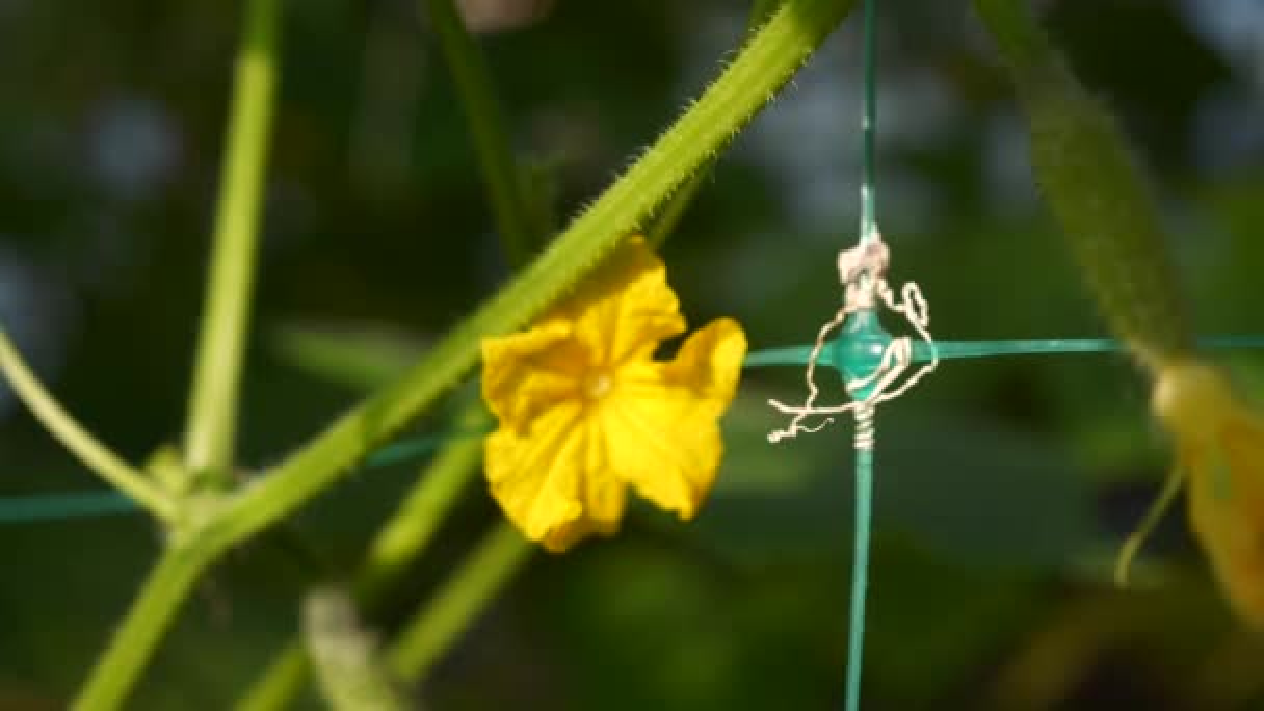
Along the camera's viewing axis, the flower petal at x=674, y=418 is 40.0 cm out.
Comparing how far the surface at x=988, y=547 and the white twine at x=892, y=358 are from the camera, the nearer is the white twine at x=892, y=358.
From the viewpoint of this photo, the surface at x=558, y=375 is 40.3 cm away.
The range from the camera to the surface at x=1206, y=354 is 41.7 cm.
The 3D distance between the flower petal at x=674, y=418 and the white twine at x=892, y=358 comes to 3.3 cm.
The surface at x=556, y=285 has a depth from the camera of 40.0 cm.
